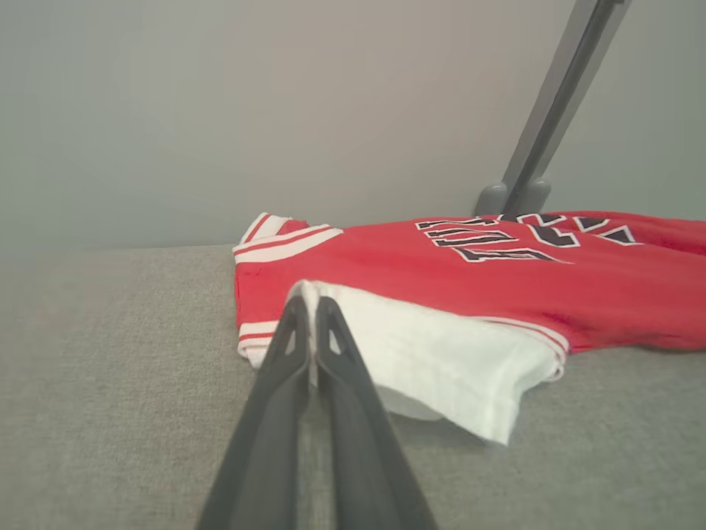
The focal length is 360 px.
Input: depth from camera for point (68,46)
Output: about 12.8 inches
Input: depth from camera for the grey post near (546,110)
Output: about 19.5 inches
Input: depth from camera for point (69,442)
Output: about 5.8 inches
